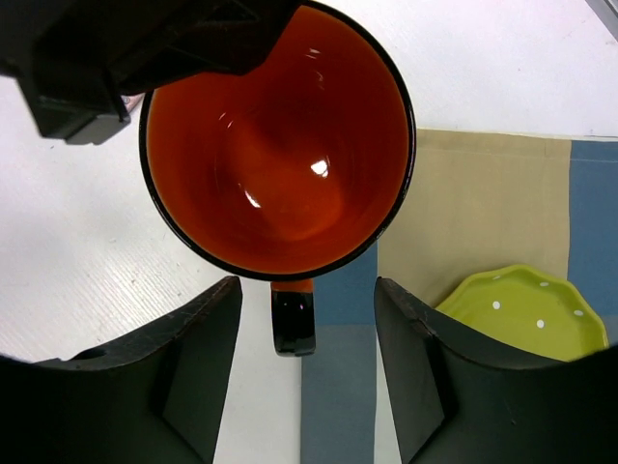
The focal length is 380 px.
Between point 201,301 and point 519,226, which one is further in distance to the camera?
point 519,226

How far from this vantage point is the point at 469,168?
0.36m

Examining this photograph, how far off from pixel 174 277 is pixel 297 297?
0.22 metres

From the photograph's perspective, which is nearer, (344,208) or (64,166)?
(344,208)

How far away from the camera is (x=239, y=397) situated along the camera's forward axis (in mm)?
320

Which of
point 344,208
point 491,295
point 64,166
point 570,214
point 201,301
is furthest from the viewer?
point 570,214

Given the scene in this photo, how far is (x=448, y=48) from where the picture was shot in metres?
0.37

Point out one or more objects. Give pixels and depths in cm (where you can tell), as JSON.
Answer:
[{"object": "green dotted plate", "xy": [526, 314], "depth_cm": 35.3}, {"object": "mug", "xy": [280, 144]}]

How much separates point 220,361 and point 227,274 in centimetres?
21.5

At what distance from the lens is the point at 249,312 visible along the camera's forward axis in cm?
32.5

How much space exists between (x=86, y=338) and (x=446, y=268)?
1.035 feet

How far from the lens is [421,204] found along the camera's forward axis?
1.146 feet

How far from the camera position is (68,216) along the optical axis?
12.24 inches

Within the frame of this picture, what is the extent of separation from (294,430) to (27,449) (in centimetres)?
31.7

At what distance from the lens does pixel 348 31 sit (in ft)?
0.39

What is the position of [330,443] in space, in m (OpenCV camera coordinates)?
(0.022, 0.183, 0.325)

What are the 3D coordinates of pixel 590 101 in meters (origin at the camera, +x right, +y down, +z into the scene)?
(0.292, -0.132, 0.385)

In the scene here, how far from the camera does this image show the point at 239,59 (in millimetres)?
106
